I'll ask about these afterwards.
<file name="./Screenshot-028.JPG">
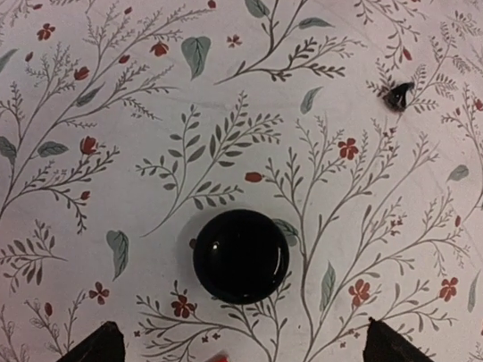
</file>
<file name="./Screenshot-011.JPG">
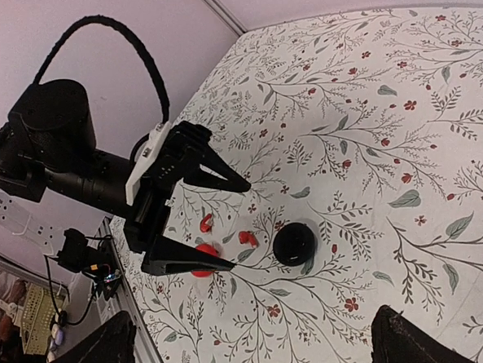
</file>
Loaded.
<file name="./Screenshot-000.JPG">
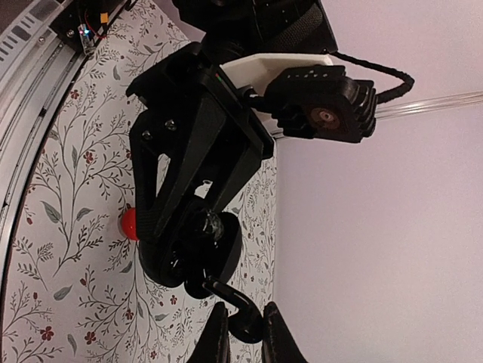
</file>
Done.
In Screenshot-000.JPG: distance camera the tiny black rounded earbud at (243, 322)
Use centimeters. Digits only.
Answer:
7.6
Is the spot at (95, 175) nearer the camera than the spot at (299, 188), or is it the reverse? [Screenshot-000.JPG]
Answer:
spot at (95, 175)
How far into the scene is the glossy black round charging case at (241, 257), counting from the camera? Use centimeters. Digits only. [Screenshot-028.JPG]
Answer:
14.6
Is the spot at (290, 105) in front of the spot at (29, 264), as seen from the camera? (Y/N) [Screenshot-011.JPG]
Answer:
Y.
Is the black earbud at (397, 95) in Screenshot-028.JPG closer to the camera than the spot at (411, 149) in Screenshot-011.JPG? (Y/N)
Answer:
Y.
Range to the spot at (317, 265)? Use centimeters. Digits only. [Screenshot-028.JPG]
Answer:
16.6
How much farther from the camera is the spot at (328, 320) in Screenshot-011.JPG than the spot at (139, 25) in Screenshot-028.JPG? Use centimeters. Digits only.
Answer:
4.8
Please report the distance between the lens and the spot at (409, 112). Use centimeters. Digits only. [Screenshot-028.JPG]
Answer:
19.0
